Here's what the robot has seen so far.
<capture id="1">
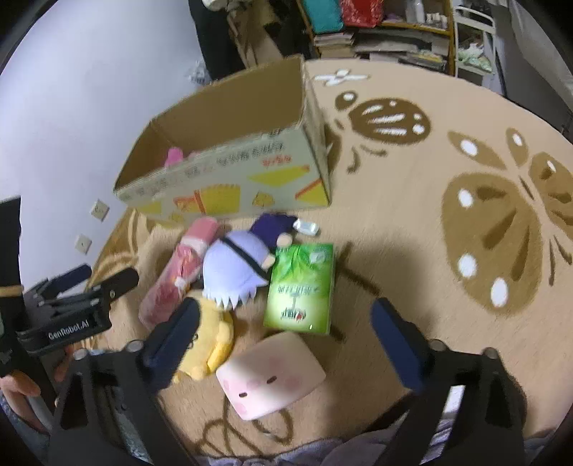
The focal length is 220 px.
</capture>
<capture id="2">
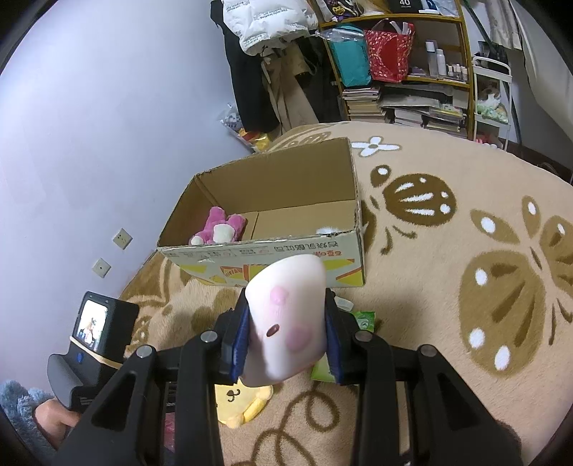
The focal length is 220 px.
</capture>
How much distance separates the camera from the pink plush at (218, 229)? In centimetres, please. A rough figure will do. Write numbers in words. thirty-two centimetres
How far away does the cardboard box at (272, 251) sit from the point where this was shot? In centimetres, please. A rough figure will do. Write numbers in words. twenty centimetres
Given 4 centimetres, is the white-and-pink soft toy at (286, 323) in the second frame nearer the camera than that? nope
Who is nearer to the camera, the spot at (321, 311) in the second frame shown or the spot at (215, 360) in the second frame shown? the spot at (215, 360) in the second frame shown
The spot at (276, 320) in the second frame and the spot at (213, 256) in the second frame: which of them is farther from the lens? the spot at (213, 256) in the second frame
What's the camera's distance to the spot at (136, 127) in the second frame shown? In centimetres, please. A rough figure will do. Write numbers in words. eighty centimetres
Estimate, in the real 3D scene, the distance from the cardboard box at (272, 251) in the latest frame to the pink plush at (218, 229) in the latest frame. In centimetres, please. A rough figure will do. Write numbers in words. fifteen centimetres
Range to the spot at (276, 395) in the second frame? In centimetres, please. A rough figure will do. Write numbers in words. twenty centimetres
